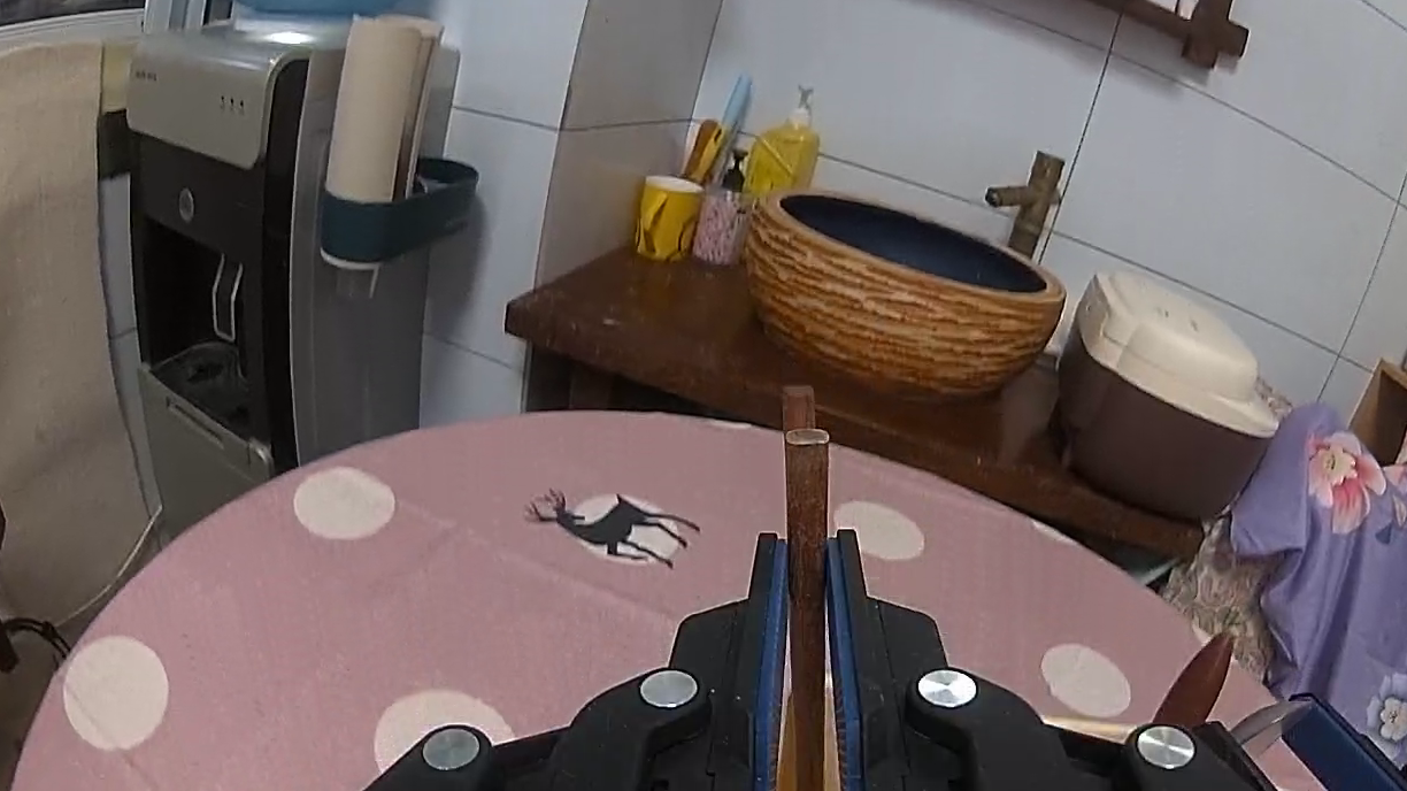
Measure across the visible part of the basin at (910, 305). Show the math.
Physical span ≈ 34.2 cm
Edges: (746, 246), (1039, 353)
Span in the image = √((1039 - 746)² + (353 - 246)²) = 312 px
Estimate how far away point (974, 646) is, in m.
0.426
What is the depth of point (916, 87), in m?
0.992
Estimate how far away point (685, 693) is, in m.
0.077
